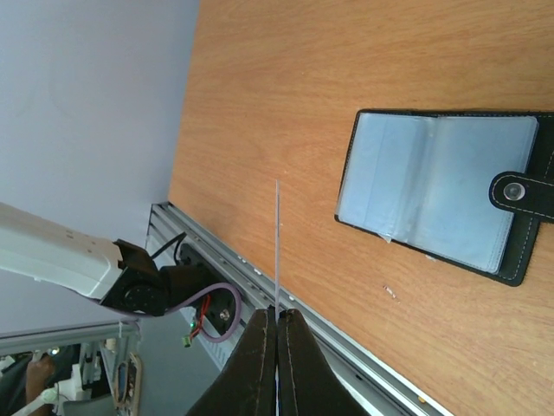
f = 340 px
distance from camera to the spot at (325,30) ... 35.5 cm.
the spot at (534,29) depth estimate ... 20.5 cm.
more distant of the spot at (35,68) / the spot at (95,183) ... The spot at (95,183).
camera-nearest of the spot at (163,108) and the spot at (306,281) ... The spot at (306,281).
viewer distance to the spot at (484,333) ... 21.7 cm.
